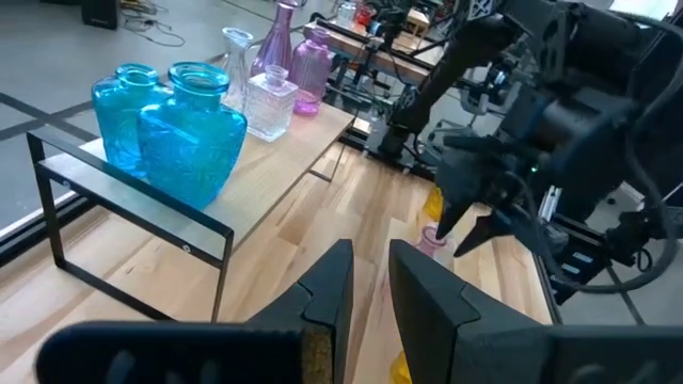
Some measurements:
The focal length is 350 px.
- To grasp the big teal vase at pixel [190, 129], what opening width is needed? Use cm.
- 8.2 centimetres
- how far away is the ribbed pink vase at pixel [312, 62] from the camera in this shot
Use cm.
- 51.9 centimetres
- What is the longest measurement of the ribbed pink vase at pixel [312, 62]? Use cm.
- 13.2 centimetres
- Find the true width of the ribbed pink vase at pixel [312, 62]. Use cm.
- 5.6 centimetres
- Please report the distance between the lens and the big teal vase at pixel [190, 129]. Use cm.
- 27.1 centimetres
